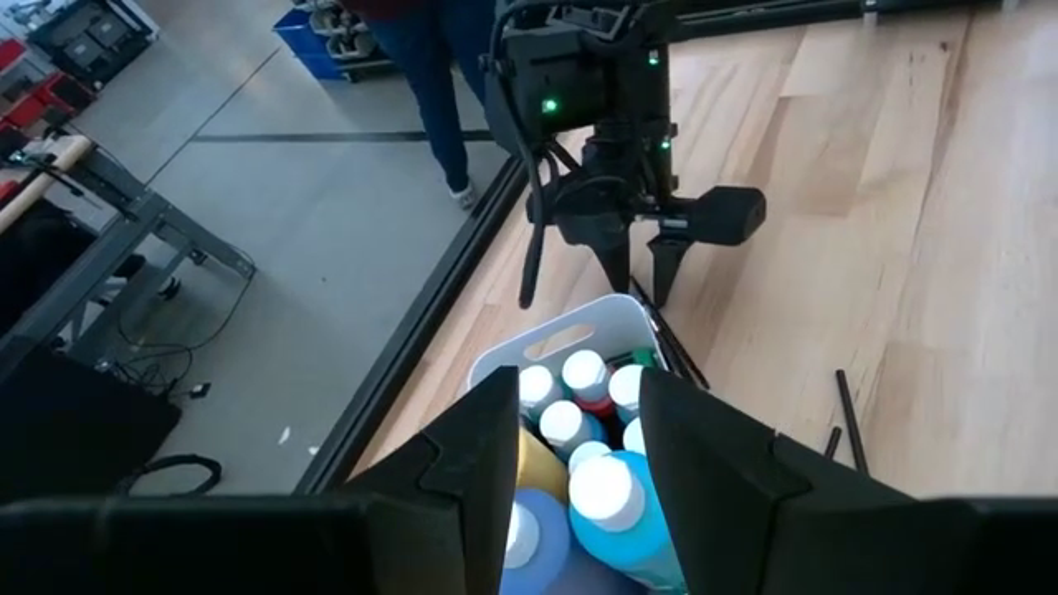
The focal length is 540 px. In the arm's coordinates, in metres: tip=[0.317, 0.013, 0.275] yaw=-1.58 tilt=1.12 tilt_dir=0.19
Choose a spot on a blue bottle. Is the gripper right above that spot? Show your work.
Blue bottle: at (615, 506)
Going straight down, the gripper lands: below the picture
Error right in the picture ~ -0.025 m
Error up in the picture ~ 0.022 m
Picture right, in the arm's axes = (cos(yaw), sin(yaw)) = (cos(-1.58), sin(-1.58)) = (-0.009, -1.000)
Picture up, in the arm's axes = (-sin(yaw), cos(yaw)) = (1.000, -0.009)
Move = error right * picture right + error up * picture up = -0.025 * (-0.009, -1.000) + 0.022 * (1.000, -0.009) = (0.022, 0.025) m
Target = tip + move = (0.317, 0.013) + (0.022, 0.025) = (0.339, 0.038) m
Distance to move = sqrt(0.022**2 + 0.025**2) = 0.033 m
Lined up (within 0.02 m)? 0.033 >= 0.02, so no
